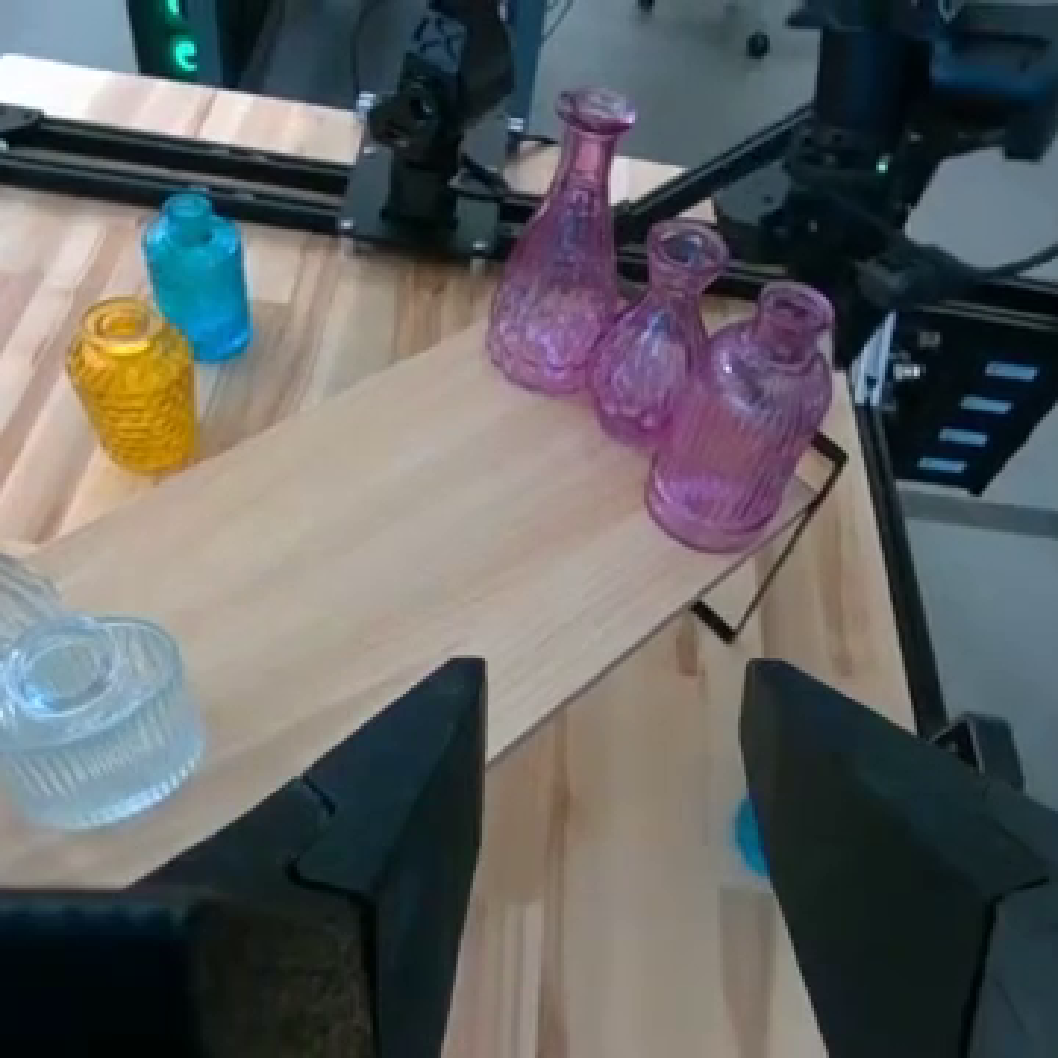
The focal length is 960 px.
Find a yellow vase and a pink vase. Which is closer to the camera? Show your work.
Yellow vase: pixel (133, 365), depth: about 55.2 cm
Pink vase: pixel (556, 295), depth: about 47.3 cm
Comparison: 47.3 < 55.2
Answer: pink vase
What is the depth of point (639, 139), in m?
2.400
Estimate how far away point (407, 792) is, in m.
0.072
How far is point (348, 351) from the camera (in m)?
0.706
